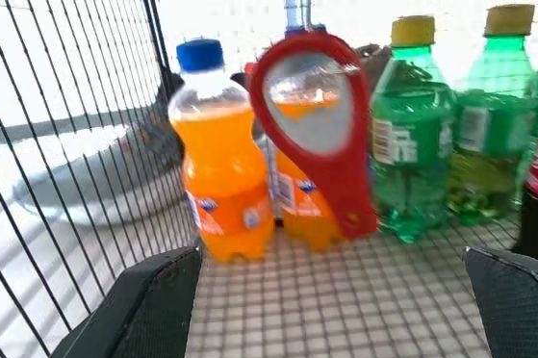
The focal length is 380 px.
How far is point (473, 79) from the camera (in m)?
0.279
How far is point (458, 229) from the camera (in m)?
0.336
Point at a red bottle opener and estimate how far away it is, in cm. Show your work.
Location: (339, 172)
Endpoints: (271, 139), (365, 133)
Apparent size = sqrt((365 - 271)^2 + (139 - 133)^2) = 94 px
Physical size: about 6.7 cm
Depth = focal length * physical size / apparent size = 380 * 6.7 / 94 = 27.1 cm
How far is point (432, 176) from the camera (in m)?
0.298
